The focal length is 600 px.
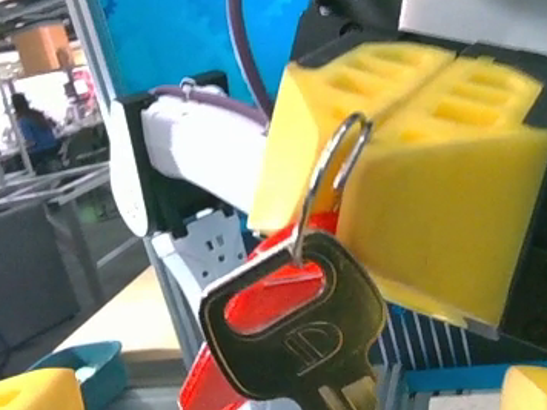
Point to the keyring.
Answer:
(328, 169)

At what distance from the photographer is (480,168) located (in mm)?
92

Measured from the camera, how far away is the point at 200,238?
49.2cm

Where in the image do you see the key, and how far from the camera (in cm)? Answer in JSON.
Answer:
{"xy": [294, 329], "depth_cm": 8.9}

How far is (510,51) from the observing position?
0.14 m

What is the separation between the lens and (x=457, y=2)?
0.16 metres

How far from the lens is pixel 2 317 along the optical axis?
308.3 cm

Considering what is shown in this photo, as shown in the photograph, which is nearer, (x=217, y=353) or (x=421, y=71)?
(x=217, y=353)

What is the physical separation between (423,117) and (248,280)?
0.04 m

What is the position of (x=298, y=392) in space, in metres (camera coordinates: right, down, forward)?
(0.004, 0.028, 0.093)

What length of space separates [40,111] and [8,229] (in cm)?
178.5

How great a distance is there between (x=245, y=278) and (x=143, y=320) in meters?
1.08

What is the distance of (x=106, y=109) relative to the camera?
80.6 cm

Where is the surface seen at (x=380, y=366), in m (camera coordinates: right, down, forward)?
(0.148, 0.223, 0.844)

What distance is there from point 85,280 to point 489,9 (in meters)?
3.59

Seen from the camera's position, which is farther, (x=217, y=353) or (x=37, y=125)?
(x=37, y=125)

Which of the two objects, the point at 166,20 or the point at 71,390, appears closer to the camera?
the point at 71,390

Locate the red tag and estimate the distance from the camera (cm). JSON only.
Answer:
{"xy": [205, 383], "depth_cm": 9.7}

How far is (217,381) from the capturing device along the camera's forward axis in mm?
98

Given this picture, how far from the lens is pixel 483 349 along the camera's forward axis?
793 mm
